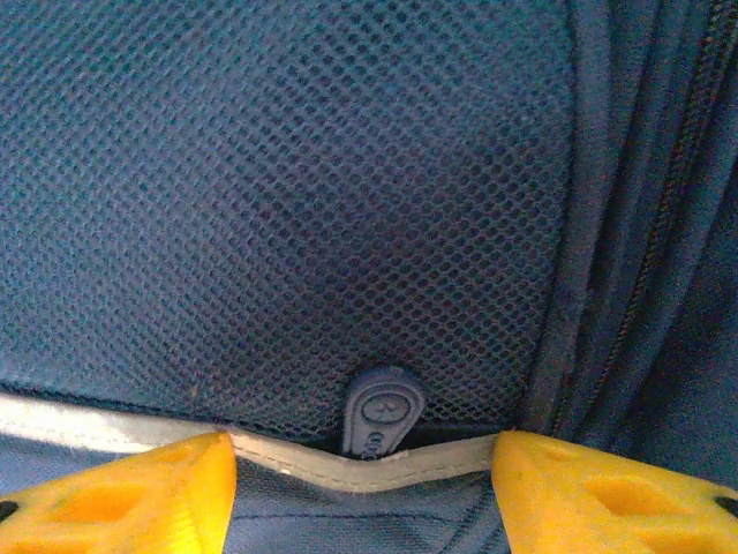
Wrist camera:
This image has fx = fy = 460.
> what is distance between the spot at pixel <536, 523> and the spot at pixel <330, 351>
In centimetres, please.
around 4.7 cm
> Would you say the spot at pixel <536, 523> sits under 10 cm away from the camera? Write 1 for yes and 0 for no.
1
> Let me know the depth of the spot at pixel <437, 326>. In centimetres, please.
around 7.8 cm
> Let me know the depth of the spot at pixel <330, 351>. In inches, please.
around 3.1 in
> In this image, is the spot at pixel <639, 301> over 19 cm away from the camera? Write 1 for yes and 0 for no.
0
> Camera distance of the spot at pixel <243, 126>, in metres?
around 0.064 m
